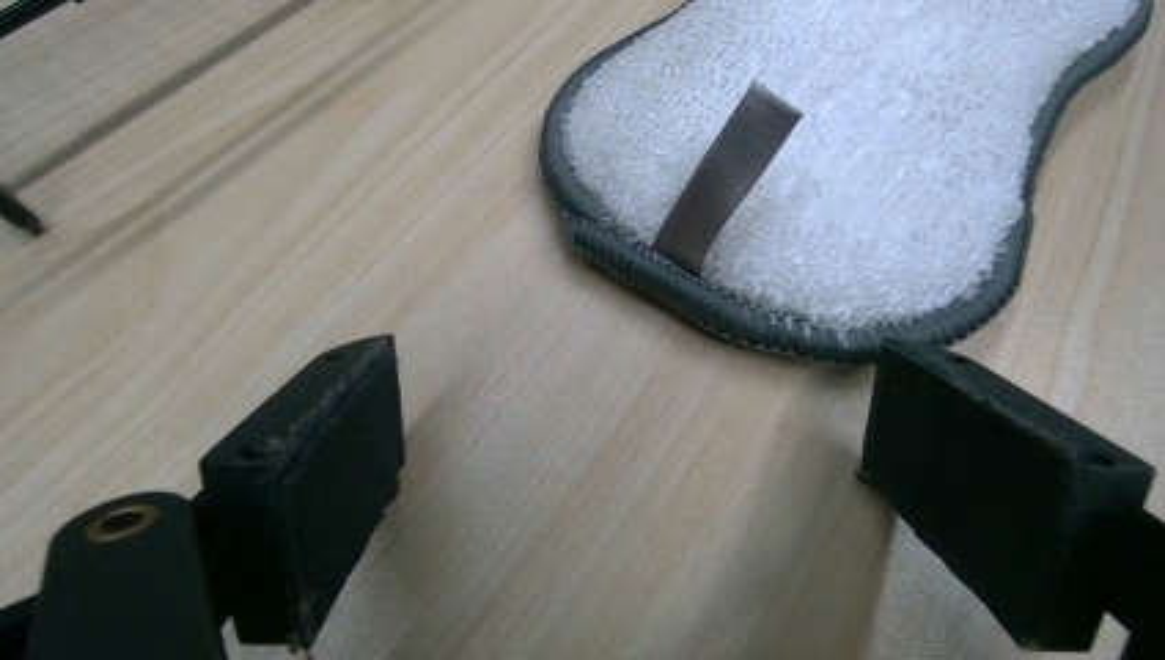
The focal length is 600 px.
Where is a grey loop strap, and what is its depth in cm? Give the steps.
Position in the image: (762, 122)
Edge pixels: (672, 260), (778, 97)
Size in the image = sqrt((778 - 672)**2 + (260 - 97)**2) = 194 px
Physical size ~ 3.3 cm
Depth = focal length * physical size / size in the image = 600 * 3.3 / 194 = 10.2 cm
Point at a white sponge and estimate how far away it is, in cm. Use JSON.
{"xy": [858, 240], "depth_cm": 10.9}
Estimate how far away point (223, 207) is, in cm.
13.0
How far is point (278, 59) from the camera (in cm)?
15.3
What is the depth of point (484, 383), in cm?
11.1
